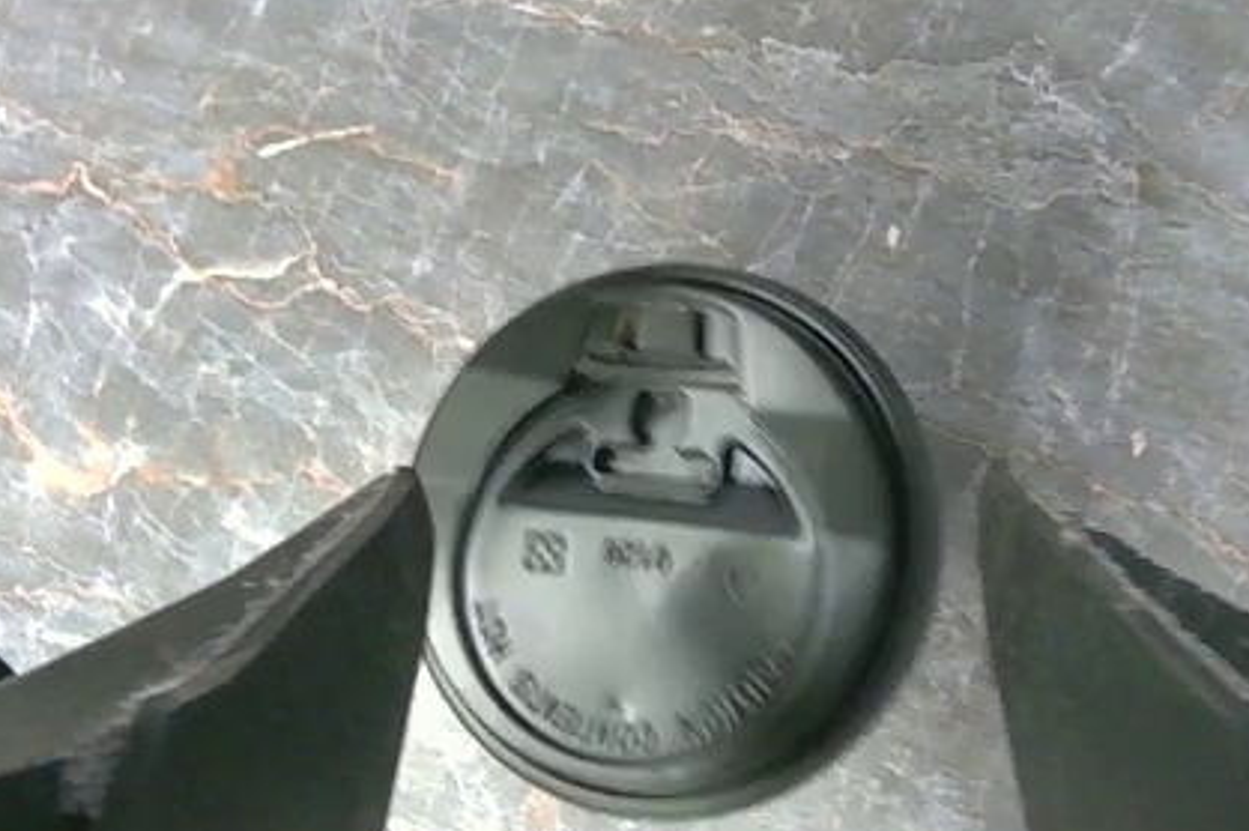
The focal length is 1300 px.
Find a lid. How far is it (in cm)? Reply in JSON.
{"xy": [673, 452], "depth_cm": 20.9}
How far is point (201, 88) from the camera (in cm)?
35.5
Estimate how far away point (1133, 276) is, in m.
0.293
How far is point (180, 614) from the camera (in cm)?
10.0
